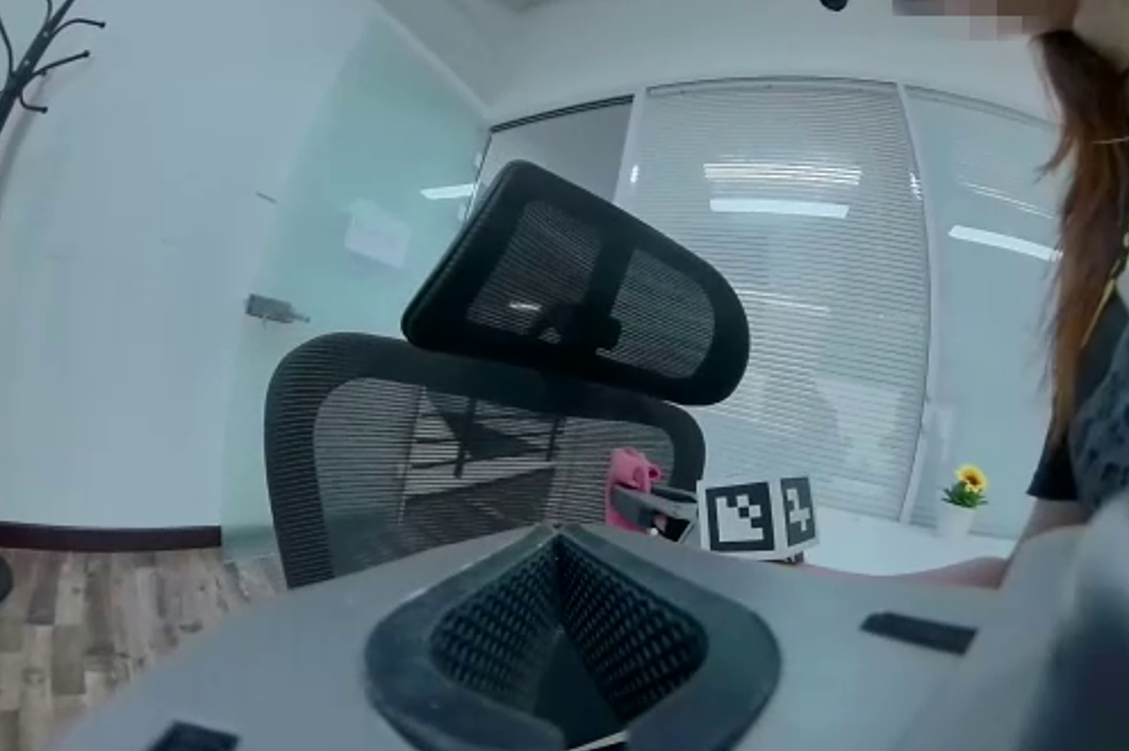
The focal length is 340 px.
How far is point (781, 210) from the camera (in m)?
1.017
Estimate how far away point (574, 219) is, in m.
0.285
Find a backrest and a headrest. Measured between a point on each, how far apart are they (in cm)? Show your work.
Backrest: at (397, 451), depth ≈ 28.9 cm
Headrest: at (554, 281), depth ≈ 29.0 cm
Offset in the image plane ≈ 20.7 cm
Depth offset = 29.0 - 28.9 = 0.1 cm
Straight-line distance = sqrt(offset in the image plane^2 + depth offset^2) = sqrt(20.7^2 + 0.1^2) = 20.7 cm
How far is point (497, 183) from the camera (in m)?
0.215
